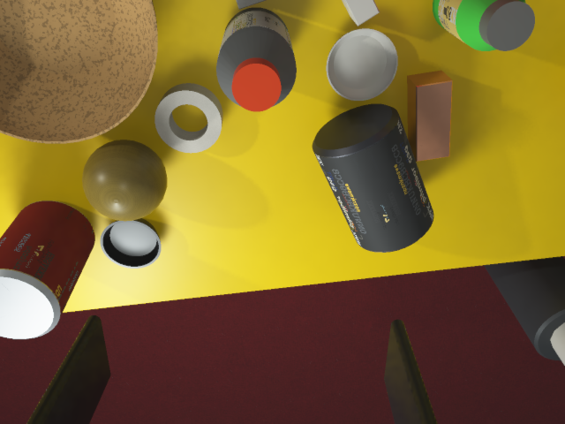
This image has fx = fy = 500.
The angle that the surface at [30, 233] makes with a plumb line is 0°.
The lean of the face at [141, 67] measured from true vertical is 37°.
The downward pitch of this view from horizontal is 58°.
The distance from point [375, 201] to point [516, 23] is 157 mm.
